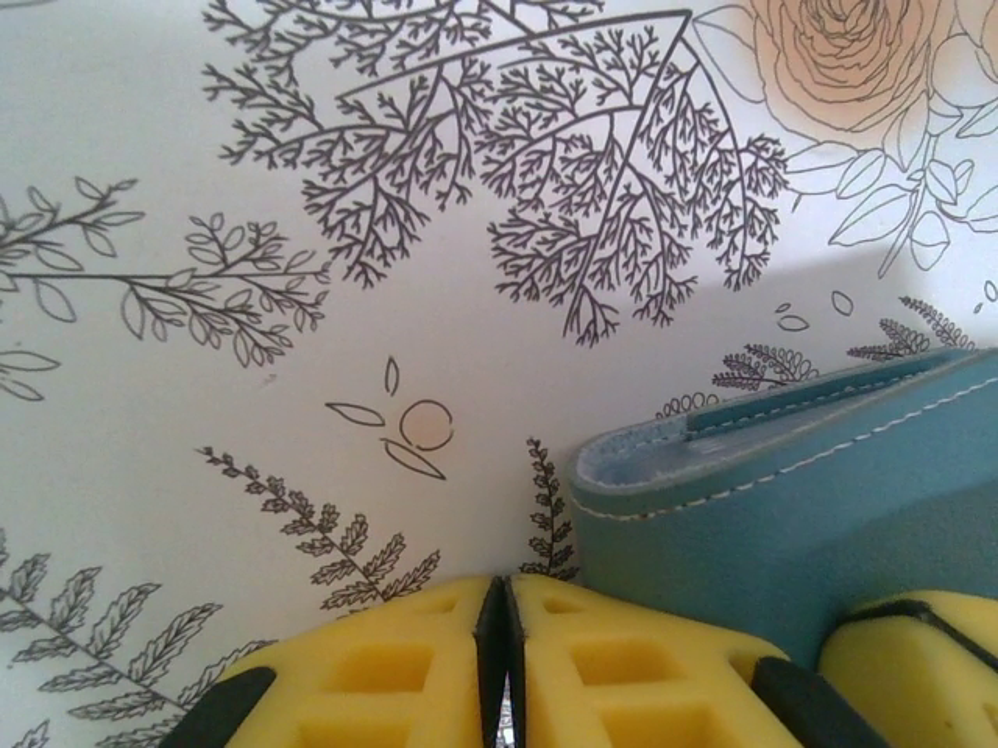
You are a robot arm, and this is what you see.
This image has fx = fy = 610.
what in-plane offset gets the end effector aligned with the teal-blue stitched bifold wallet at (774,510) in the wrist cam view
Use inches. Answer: 1.2 right / 0.9 up
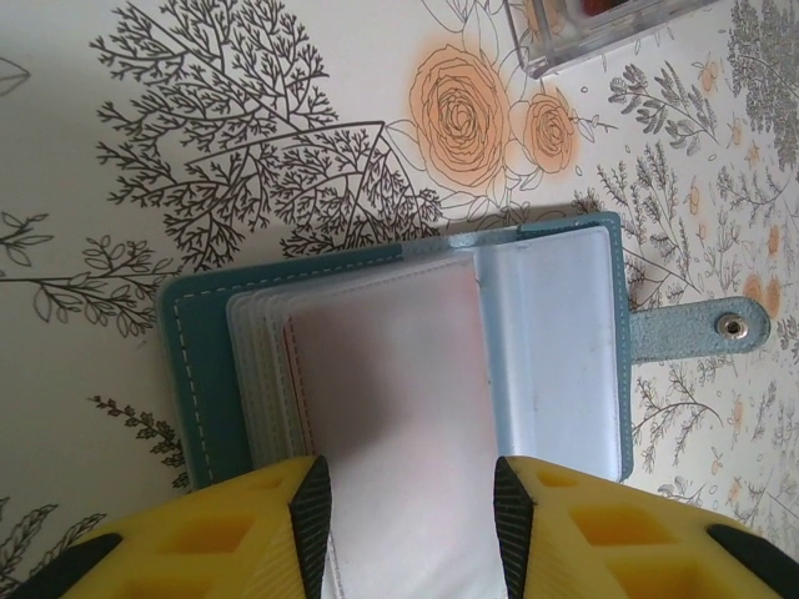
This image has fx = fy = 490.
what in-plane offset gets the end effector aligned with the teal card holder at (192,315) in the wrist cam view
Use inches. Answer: 1.6 left / 1.2 up
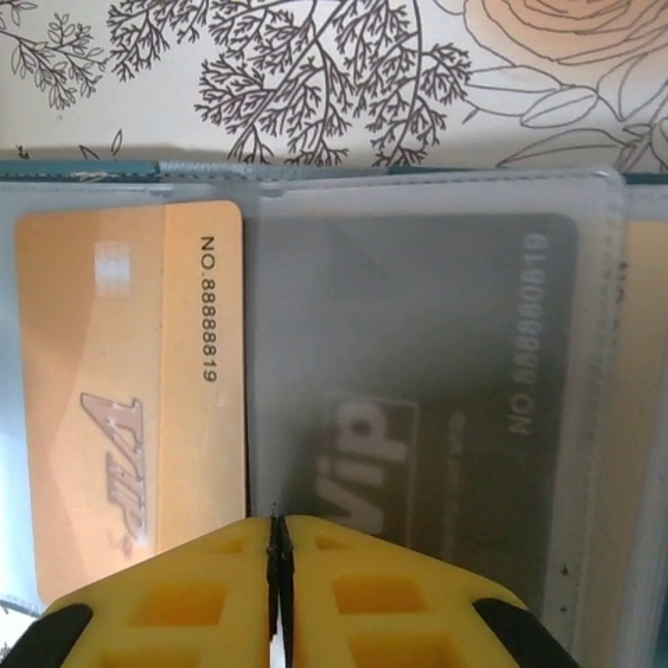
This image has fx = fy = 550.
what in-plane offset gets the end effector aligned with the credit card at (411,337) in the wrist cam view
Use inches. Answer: 0.8 right / 1.3 up
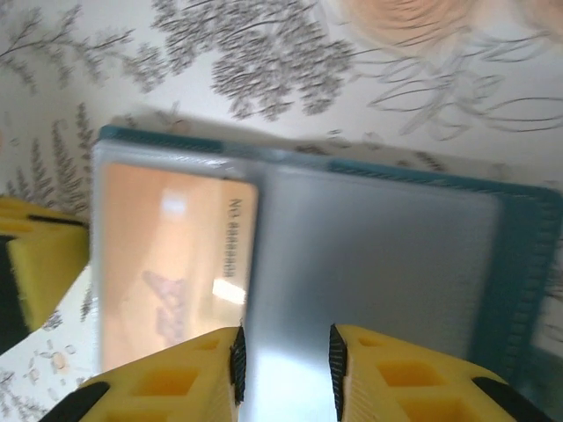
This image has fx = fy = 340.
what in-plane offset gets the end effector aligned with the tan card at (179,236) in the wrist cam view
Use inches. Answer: 1.4 left / 0.7 up
